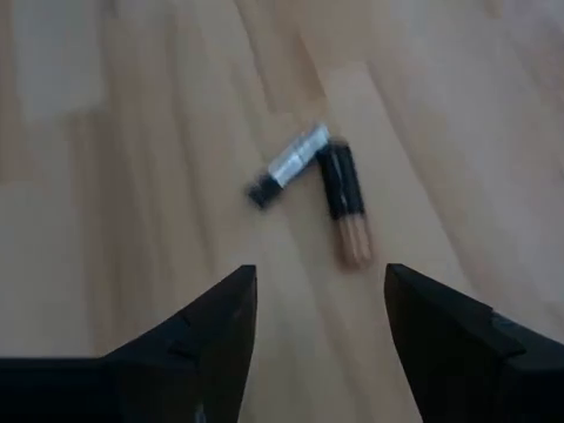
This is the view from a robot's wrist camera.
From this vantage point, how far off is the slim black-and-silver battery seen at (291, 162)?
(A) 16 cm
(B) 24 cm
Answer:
A
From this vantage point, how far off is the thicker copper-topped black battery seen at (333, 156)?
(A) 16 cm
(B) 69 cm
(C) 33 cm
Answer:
A
